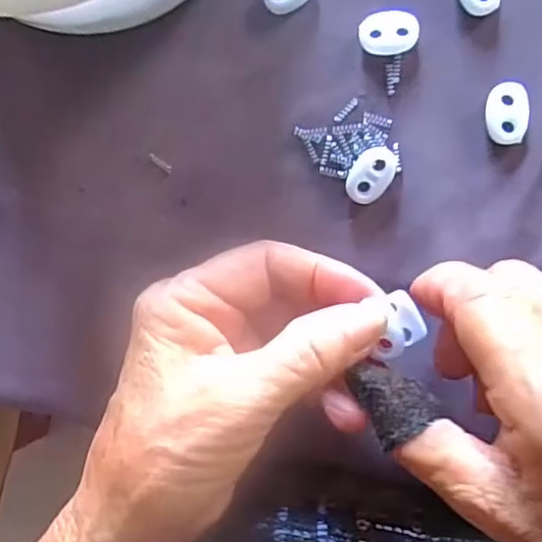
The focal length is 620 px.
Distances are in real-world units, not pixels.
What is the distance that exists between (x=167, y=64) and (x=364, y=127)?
84 mm

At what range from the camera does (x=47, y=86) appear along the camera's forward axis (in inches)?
10.50

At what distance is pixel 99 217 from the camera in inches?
10.27

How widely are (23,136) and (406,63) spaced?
0.534 feet

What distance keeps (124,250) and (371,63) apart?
125 millimetres

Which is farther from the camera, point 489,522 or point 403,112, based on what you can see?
point 403,112

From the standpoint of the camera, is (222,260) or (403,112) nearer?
(222,260)

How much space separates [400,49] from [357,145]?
0.131 feet

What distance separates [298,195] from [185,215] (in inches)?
1.87

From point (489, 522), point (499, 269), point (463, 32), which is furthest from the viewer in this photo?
point (463, 32)

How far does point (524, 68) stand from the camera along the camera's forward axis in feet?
0.767

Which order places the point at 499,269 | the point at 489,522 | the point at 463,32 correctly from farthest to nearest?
the point at 463,32, the point at 499,269, the point at 489,522

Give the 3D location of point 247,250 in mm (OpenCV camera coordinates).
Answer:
(-8, -7, 215)

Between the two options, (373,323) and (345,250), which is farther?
(345,250)

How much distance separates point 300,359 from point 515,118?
0.128m

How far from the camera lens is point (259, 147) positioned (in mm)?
253

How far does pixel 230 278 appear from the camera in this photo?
211 mm

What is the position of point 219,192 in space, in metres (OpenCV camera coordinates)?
(-0.021, -0.032, 0.255)

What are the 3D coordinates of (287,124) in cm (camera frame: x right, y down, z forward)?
(0.7, -5.9, 25.0)

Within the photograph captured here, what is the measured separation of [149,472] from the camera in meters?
0.183

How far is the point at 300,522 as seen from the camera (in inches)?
9.64

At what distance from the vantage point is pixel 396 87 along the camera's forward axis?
0.243 m

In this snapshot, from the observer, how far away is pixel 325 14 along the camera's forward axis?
24.8 cm
